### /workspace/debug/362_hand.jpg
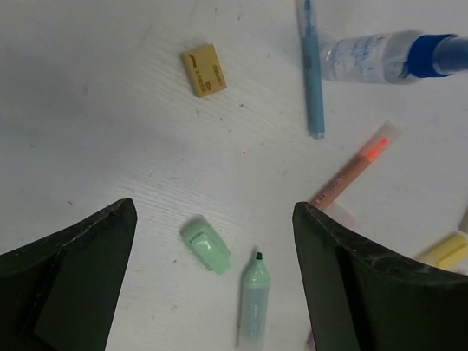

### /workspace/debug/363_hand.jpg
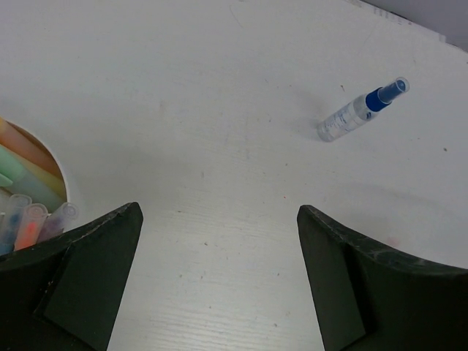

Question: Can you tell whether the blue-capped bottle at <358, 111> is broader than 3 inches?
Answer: No

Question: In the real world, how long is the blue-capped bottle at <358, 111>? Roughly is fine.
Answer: 5 inches

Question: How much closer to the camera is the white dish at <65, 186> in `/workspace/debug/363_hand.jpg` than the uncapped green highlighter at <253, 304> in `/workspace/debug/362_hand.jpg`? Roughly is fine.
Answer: 3 inches

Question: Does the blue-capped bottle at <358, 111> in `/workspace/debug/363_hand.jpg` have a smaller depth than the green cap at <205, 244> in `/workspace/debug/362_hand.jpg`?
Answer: No

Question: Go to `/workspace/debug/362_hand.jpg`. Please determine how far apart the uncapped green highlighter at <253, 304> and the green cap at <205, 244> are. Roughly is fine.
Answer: 3 inches

